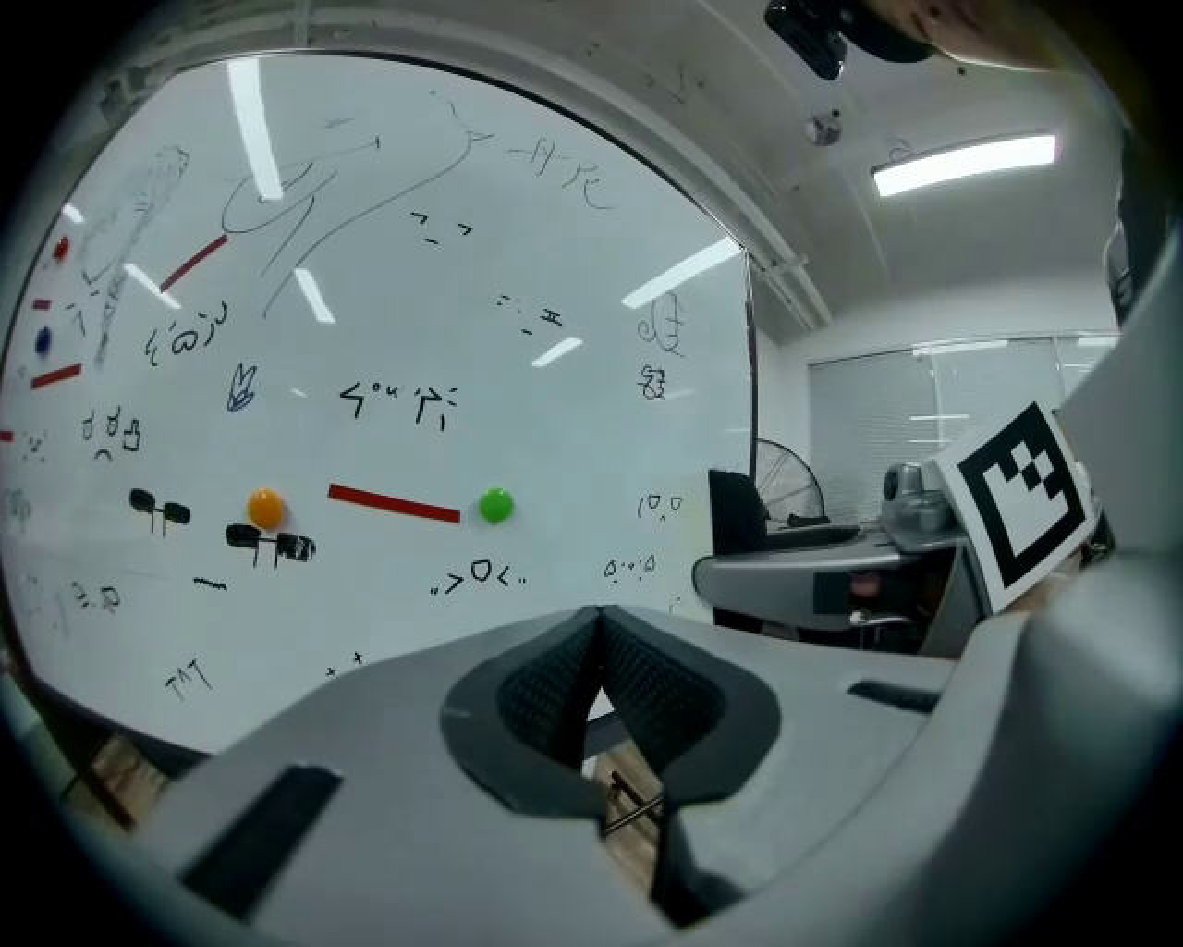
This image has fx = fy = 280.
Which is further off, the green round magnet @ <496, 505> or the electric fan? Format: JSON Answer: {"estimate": "electric fan"}
